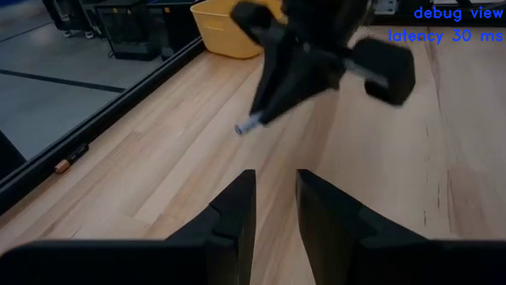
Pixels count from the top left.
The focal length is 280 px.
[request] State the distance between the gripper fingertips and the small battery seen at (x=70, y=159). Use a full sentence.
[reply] The distance from the fingertips to the small battery seen at (x=70, y=159) is 29.5 cm.
